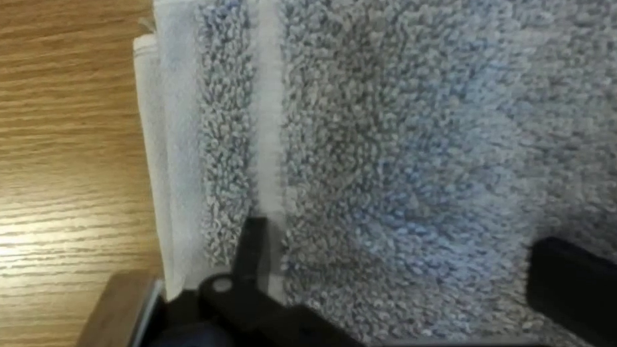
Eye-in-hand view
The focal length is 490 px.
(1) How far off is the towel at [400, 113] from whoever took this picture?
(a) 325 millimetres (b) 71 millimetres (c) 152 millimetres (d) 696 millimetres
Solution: c
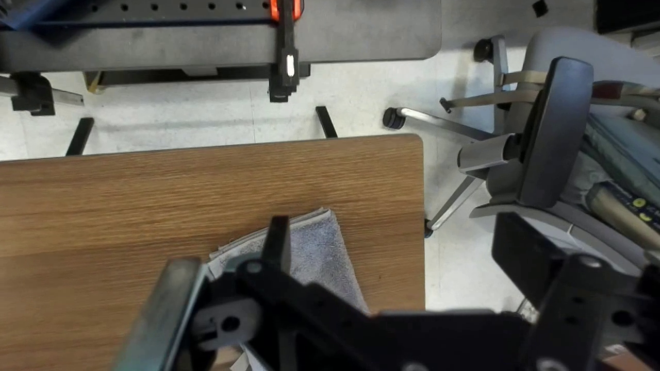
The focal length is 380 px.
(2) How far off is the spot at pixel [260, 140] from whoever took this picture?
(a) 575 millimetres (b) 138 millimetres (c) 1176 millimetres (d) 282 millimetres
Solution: c
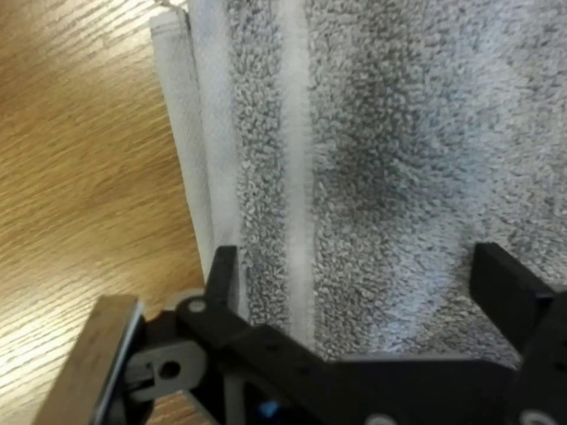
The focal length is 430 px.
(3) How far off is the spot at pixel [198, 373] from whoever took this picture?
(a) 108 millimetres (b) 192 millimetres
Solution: a
